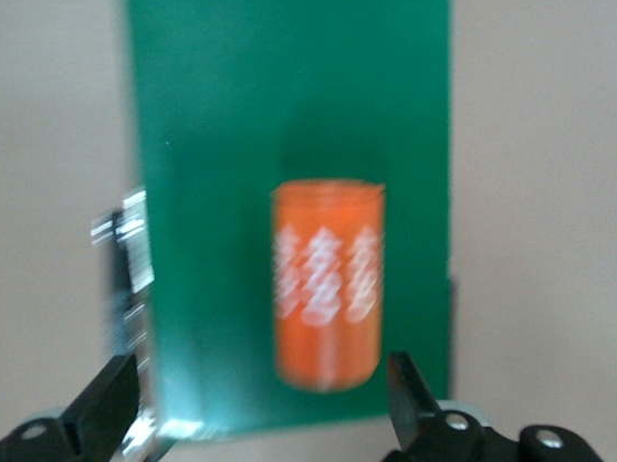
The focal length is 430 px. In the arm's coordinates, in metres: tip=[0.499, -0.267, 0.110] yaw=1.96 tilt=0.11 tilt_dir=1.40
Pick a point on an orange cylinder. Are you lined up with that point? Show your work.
Orange cylinder: pixel (328, 221)
Where the gripper would land: (262, 313)
Gap right in the image ≈ 0.026 m
Gap up in the image ≈ 0.054 m
Image right, in the arm's axes = (cos(yaw), sin(yaw)) = (cos(1.96), sin(1.96)) = (-0.379, 0.925)
Image up, in the arm's axes = (-sin(yaw), cos(yaw)) = (-0.925, -0.379)
Move = gap right × image right + gap up × image up = 0.026 × (-0.379, 0.925) + 0.054 × (-0.925, -0.379) = (-0.060, 0.004) m
New position = tip + move = (0.499, -0.267) + (-0.060, 0.004) = (0.439, -0.263) m
Length of the move = √((-0.060)² + 0.004²) = 0.060 m
Lined up (within 0.02 m)? 0.060 ≥ 0.02, so no
